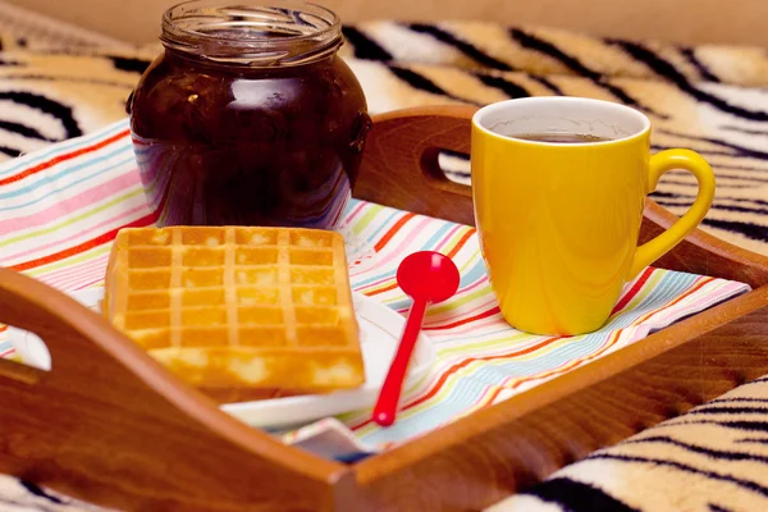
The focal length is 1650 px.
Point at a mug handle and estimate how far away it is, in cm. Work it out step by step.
Pixel: (690, 215)
Edges: (632, 278), (694, 152)
Span in the image = sqrt((694 - 632)**2 + (278 - 152)**2) = 140 px
True span ~ 6.3 cm
Depth = focal length * true span / span in the image = 1650 * 6.3 / 140 = 74.2 cm
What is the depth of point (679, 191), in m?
1.007
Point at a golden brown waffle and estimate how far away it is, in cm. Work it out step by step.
Pixel: (237, 306)
Edges: (106, 275), (357, 337)
Span in the image = sqrt((357 - 106)**2 + (337 - 275)**2) = 259 px
True span ~ 10.9 cm
Depth = focal length * true span / span in the image = 1650 * 10.9 / 259 = 69.4 cm
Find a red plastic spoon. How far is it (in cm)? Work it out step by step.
Pixel: (423, 292)
Edges: (380, 424), (437, 252)
Span in the image = sqrt((437 - 380)**2 + (424 - 252)**2) = 181 px
True span ~ 8.5 cm
Depth = focal length * true span / span in the image = 1650 * 8.5 / 181 = 77.5 cm
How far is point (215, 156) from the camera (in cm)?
77.5
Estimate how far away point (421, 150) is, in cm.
87.9
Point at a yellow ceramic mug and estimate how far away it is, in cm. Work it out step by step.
Pixel: (568, 208)
Edges: (551, 333), (586, 100)
Span in the image = sqrt((586 - 551)**2 + (333 - 100)**2) = 236 px
True span ~ 10.5 cm
Depth = focal length * true span / span in the image = 1650 * 10.5 / 236 = 73.4 cm
